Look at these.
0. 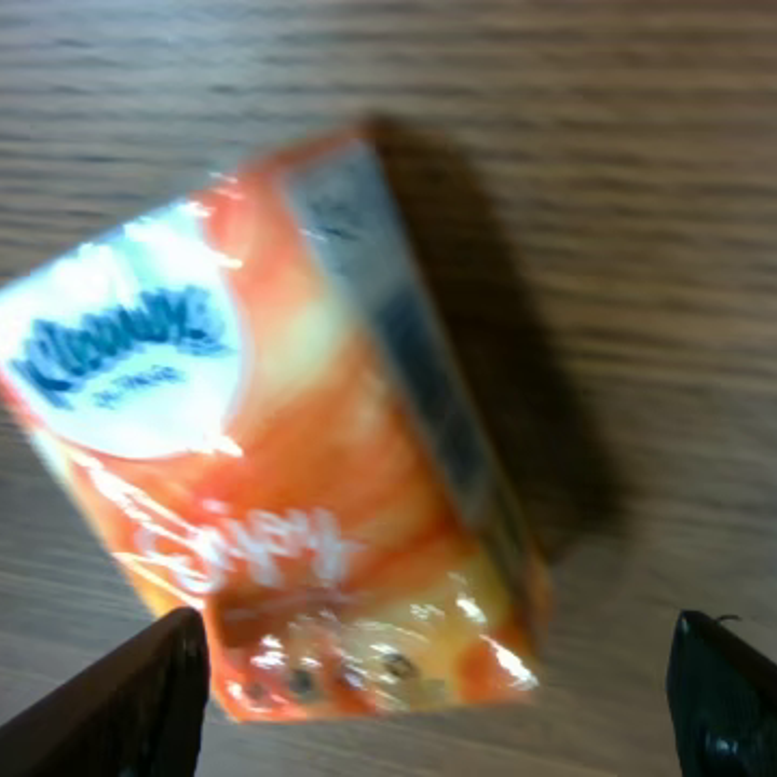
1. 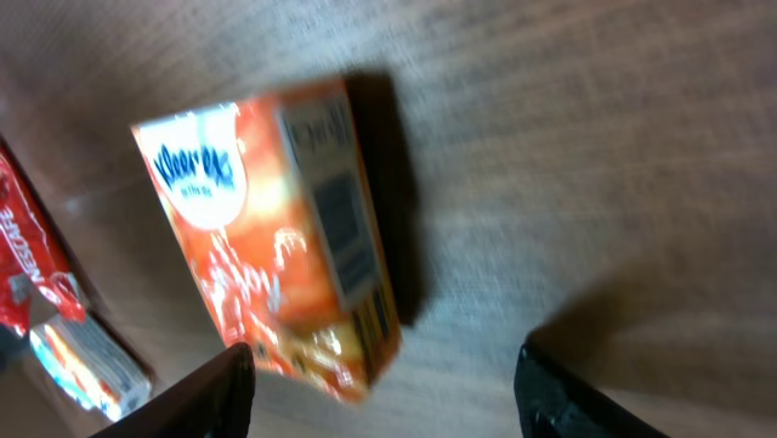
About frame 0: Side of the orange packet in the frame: left.
